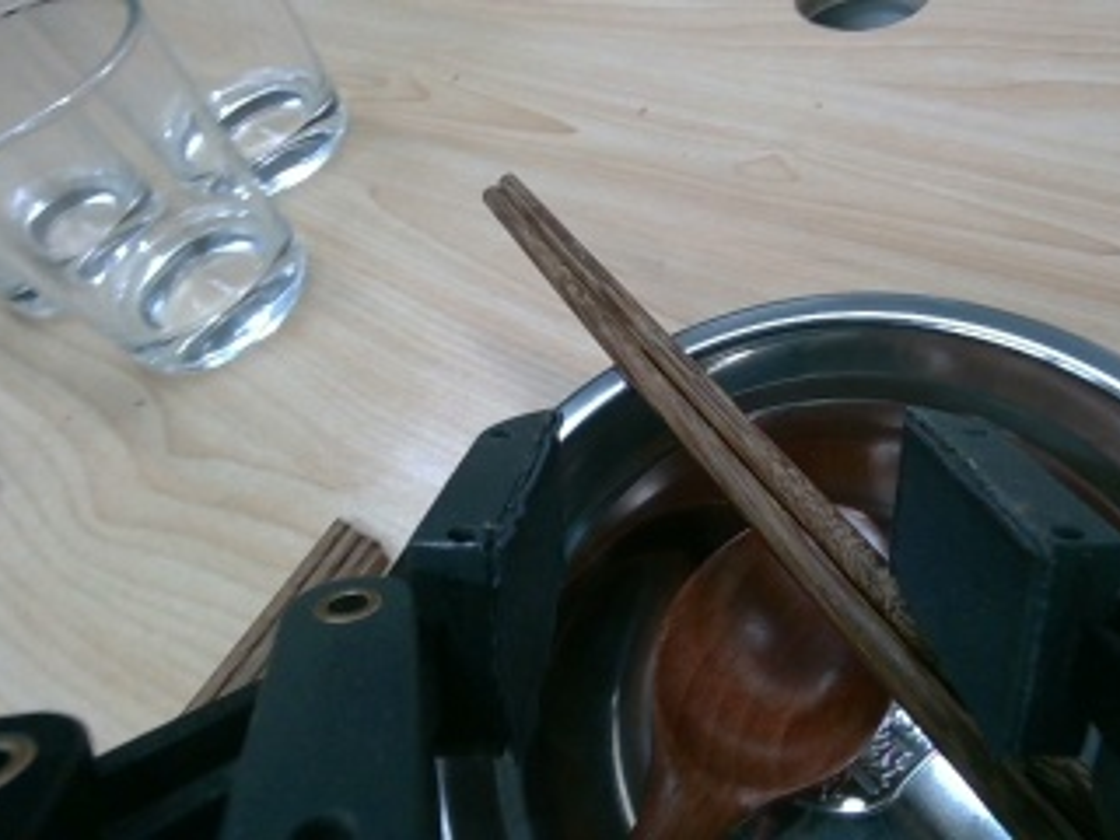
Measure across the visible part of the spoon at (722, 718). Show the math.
Real span: about 3.3 cm
Edge pixels: (658, 640), (782, 791)
Apparent span = sqrt((782 - 658)^2 + (791 - 640)^2) = 195 px
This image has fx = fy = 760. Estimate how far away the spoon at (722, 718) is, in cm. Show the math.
Distance from the camera = focal length * real span / apparent span = 760 * 3.3 / 195 = 12.9 cm
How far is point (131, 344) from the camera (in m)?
0.228
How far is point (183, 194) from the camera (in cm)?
20.1
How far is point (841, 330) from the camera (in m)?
0.140
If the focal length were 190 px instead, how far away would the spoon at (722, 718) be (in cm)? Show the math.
Distance from the camera = focal length * real span / apparent span = 190 * 3.3 / 195 = 3.2 cm
